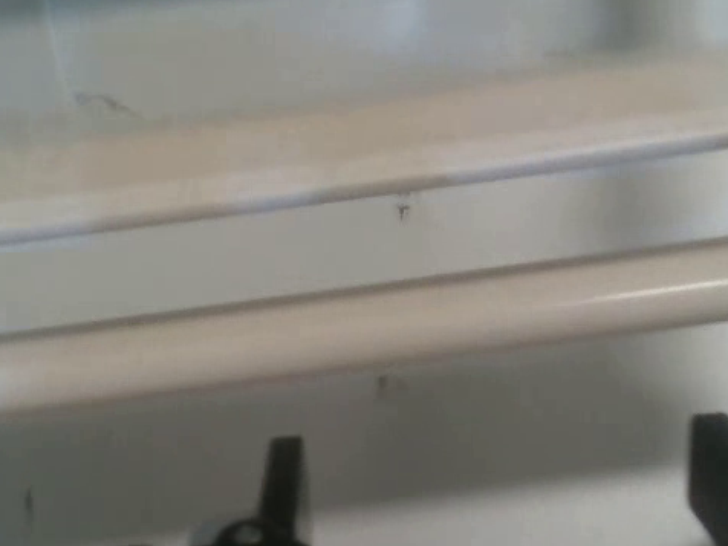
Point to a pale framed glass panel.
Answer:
(217, 57)

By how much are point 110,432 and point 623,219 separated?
0.669 ft

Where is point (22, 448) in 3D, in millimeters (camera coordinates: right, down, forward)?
(-121, 62, 323)

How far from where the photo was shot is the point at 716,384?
1.087 ft

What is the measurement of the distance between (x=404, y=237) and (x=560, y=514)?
114 millimetres

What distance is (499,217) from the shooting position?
353mm

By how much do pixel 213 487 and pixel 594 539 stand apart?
0.130 meters

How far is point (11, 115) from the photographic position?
366 mm

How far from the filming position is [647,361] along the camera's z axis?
13.15 inches

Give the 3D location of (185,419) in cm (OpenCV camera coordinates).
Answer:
(-6.4, 5.2, 32.6)

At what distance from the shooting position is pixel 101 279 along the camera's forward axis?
0.344m

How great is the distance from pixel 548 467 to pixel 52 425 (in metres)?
0.175

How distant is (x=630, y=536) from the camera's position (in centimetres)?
31.4

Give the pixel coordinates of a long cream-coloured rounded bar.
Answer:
(341, 325)

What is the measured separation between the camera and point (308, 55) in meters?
0.376

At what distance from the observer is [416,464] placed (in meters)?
0.322
